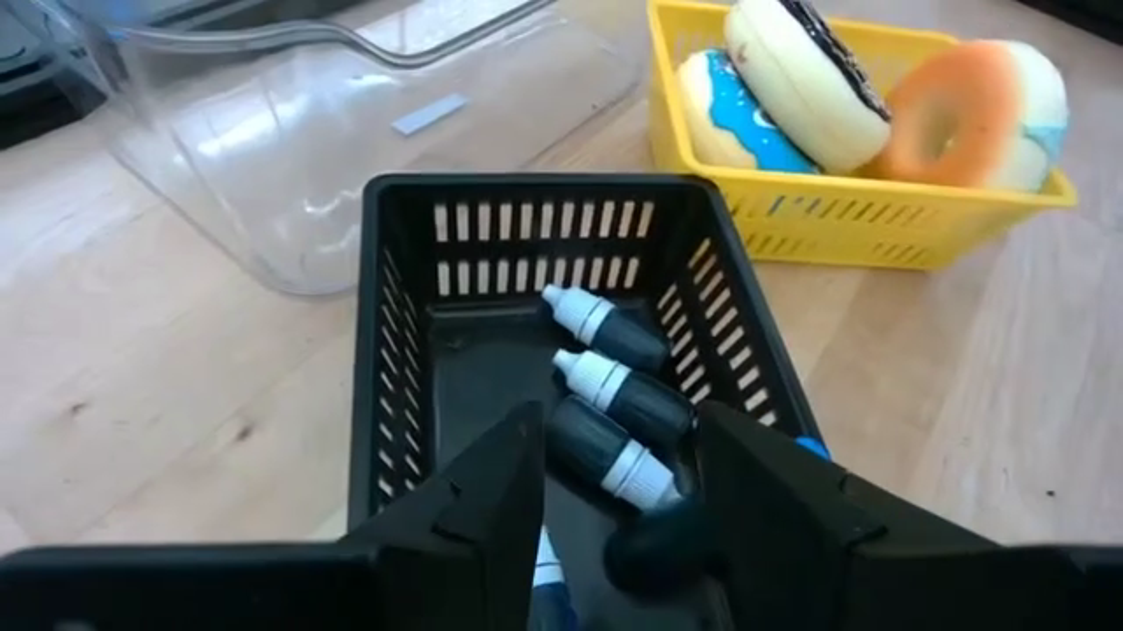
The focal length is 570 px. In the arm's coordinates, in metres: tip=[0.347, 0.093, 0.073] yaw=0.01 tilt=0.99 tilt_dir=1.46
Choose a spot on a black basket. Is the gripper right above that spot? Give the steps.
Black basket: at (474, 237)
Going straight down, the gripper lands at: (556, 535)
Gap right in the picture ≈ -0.033 m
Gap up in the picture ≈ 0.084 m
Picture right, in the arm's axes = (cos(yaw), sin(yaw)) = (cos(0.01), sin(0.01)) = (1.000, 0.010)
Picture up, in the arm's axes = (-sin(yaw), cos(yaw)) = (-0.010, 1.000)
Move = gap right * picture right + gap up * picture up = -0.033 * (1.000, 0.010) + 0.084 * (-0.010, 1.000) = (-0.034, 0.084) m
New position = tip + move = (0.347, 0.093) + (-0.034, 0.084) = (0.313, 0.177) m
Distance to move = sqrt((-0.034)^2 + 0.084^2) = 0.091 m
Lined up (within 0.02 m)? 0.091 >= 0.02, so no
